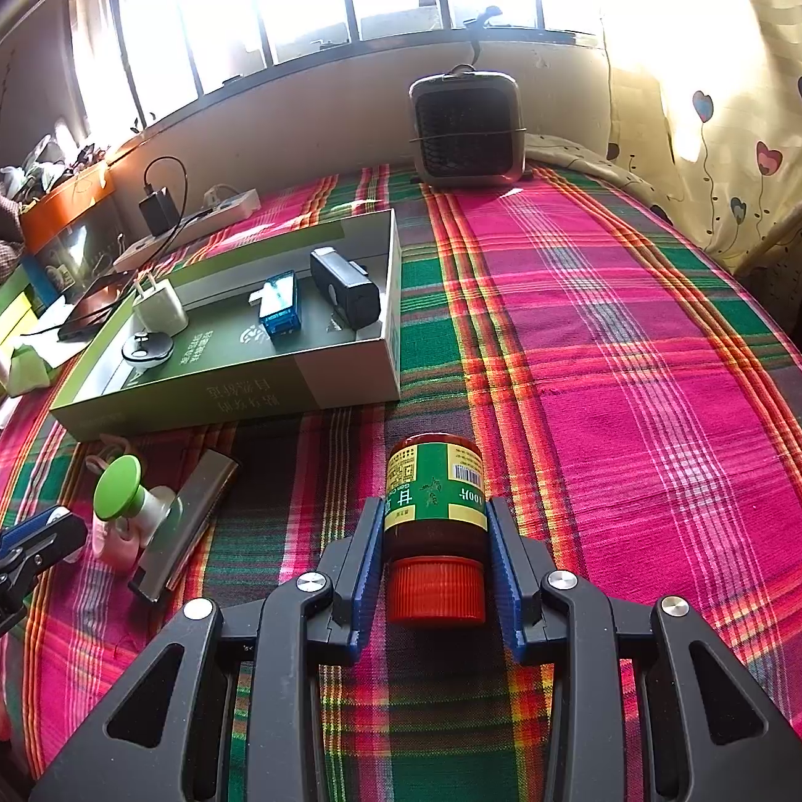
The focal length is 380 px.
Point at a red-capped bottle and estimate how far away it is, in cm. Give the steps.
Position in the image: (435, 541)
Endpoints: (384, 529), (486, 529)
Apparent size = 486 - 384 = 102 px
True size ≈ 2.8 cm
Distance from the camera = focal length * true size / apparent size = 380 * 2.8 / 102 = 10.4 cm
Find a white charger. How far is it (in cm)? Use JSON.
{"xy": [157, 307], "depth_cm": 22.0}
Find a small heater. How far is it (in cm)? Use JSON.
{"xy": [469, 129], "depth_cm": 30.0}
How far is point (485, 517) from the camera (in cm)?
10.7
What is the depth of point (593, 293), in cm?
20.4
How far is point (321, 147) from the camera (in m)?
0.471
